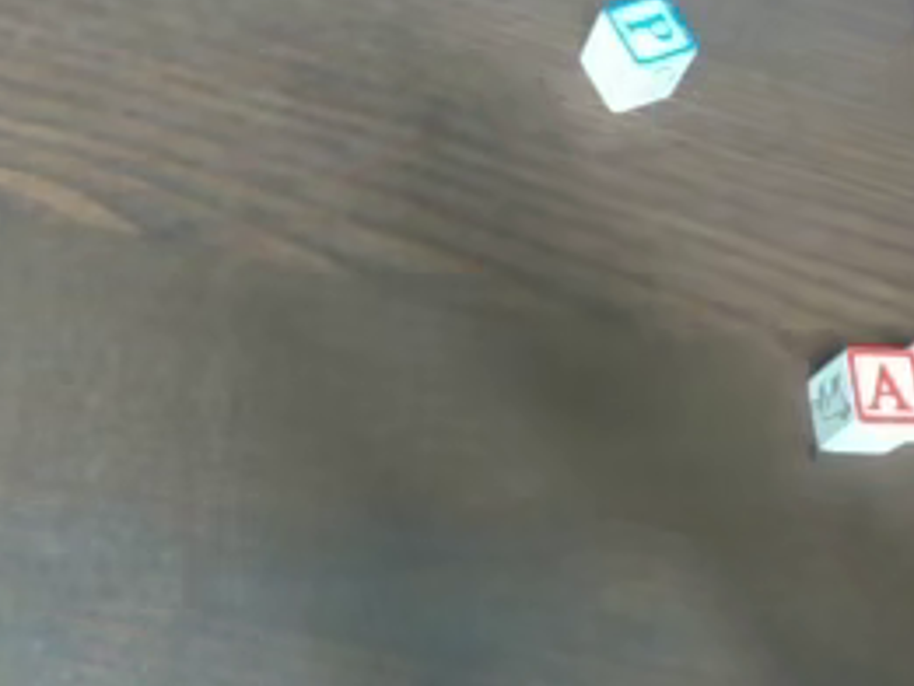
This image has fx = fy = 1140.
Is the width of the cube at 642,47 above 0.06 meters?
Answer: No
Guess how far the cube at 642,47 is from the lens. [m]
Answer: Around 0.434 meters
